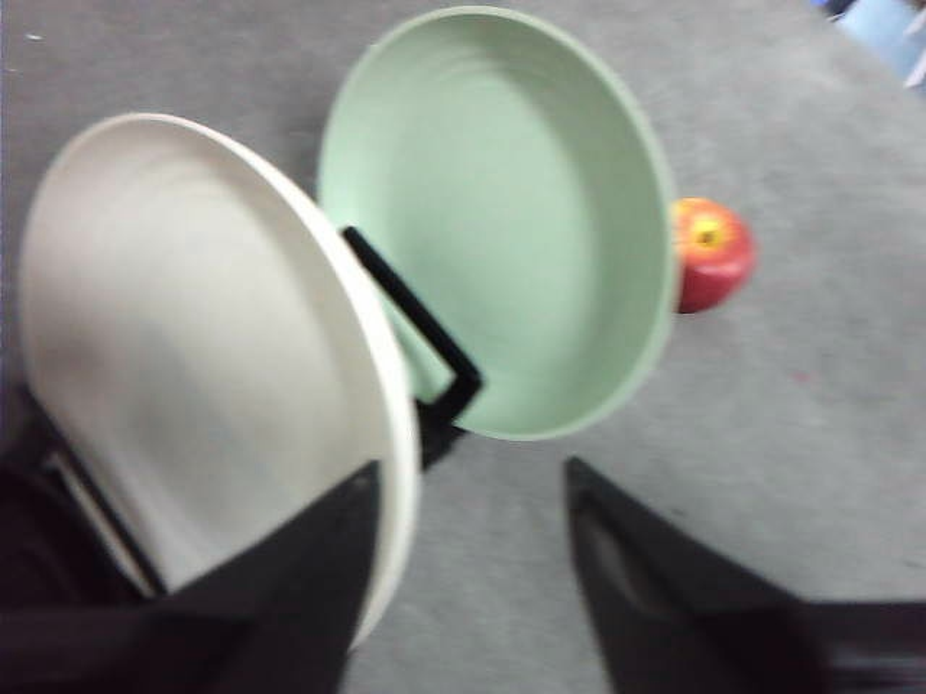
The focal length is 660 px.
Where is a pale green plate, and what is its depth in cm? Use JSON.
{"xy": [501, 217], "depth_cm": 31.8}
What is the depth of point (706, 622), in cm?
7.5
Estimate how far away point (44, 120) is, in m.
0.395
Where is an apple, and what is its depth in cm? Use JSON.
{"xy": [712, 255], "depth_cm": 42.7}
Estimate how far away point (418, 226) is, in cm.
34.4
